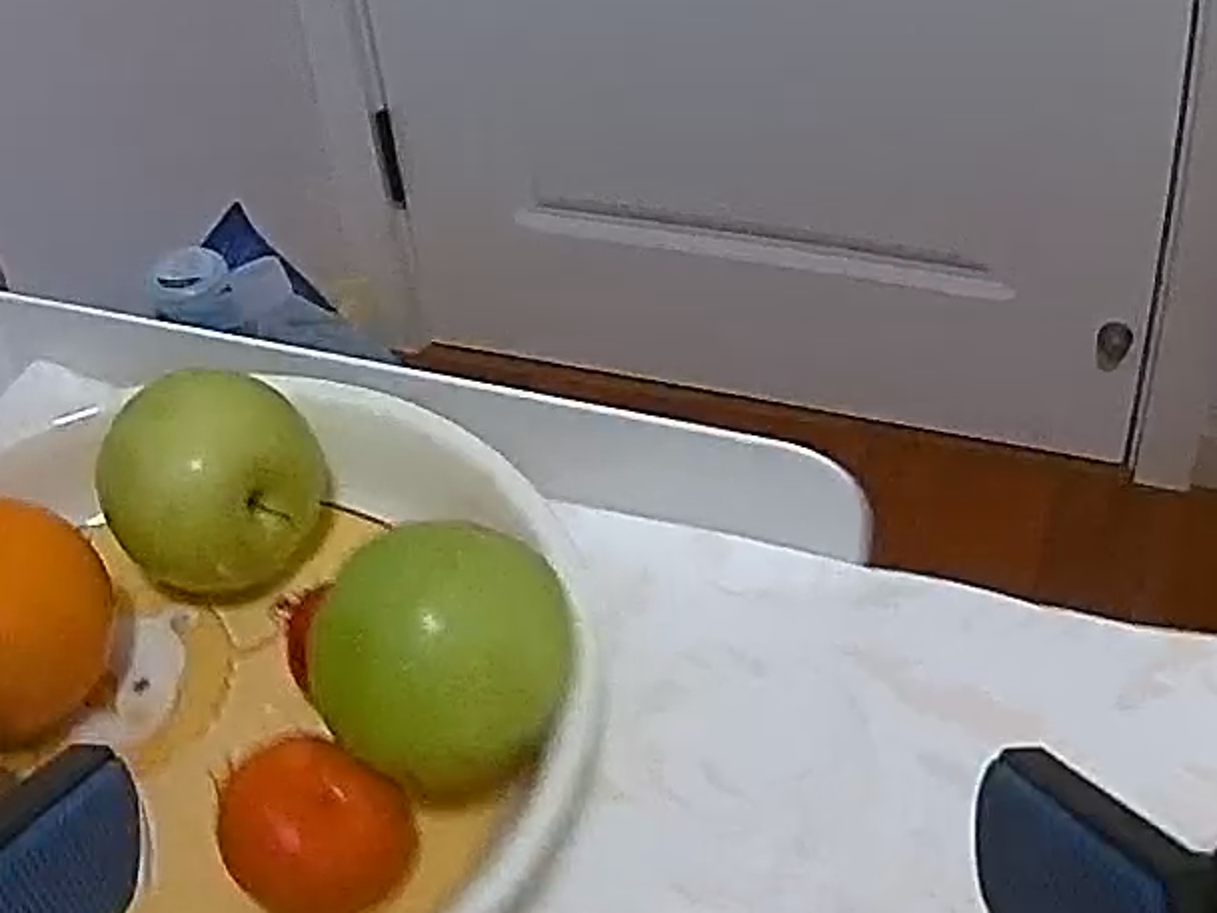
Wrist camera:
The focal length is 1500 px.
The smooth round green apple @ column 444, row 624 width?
Looks like 5.1 centimetres.
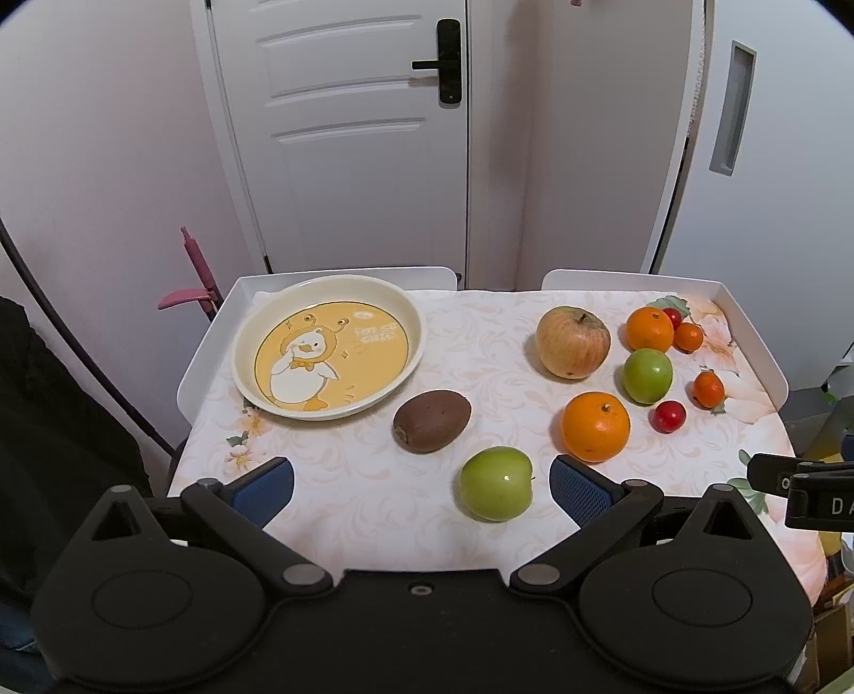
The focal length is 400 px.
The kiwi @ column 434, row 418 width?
Looks like 4.8 centimetres.
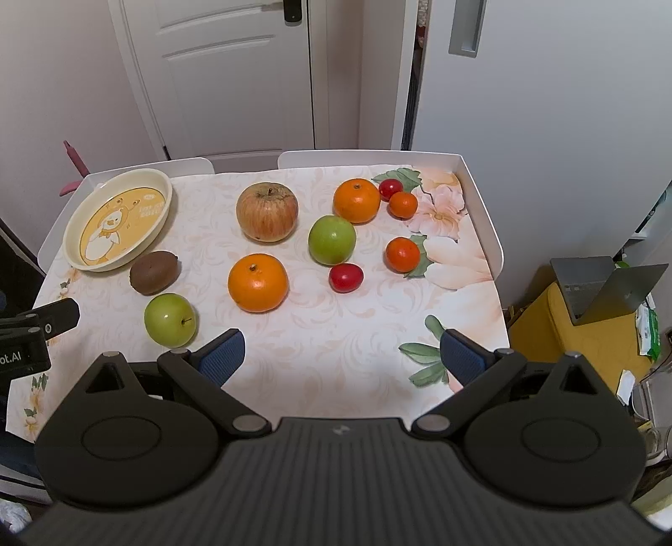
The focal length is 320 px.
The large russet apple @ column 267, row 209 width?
Looks like 7.2 centimetres.
